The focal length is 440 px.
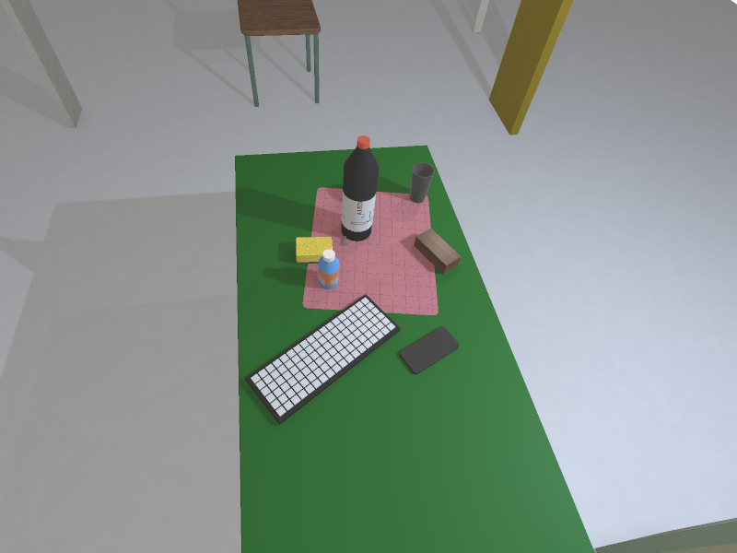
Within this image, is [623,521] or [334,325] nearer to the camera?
[334,325]

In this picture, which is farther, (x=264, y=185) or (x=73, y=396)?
(x=73, y=396)

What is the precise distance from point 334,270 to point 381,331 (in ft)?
0.62

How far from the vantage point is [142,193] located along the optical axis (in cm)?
223.4

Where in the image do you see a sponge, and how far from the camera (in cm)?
(311,249), 116.6 cm

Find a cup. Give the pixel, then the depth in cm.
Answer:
(419, 182), 128.0 cm

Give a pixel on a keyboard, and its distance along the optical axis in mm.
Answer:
(321, 358), 1007 mm

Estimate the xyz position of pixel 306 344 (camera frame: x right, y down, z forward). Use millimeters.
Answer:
(-145, 158, 1025)

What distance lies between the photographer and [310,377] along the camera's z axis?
0.98 meters

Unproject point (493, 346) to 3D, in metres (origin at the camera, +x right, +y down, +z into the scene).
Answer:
(0.308, 0.171, 1.081)

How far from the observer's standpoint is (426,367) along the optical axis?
1.02 metres

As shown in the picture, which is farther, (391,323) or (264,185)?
(264,185)

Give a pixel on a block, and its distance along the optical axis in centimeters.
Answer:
[437,251], 119.6 centimeters

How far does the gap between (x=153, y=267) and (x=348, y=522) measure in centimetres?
155.3

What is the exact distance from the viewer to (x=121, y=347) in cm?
173.6

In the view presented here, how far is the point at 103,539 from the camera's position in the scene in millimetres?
1359

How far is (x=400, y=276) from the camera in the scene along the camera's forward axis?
46.60 inches

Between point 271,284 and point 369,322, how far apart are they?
0.913 ft

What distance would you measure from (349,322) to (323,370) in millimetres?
138

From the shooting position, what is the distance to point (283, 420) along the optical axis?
3.034 ft

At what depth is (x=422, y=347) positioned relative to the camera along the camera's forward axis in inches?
41.48
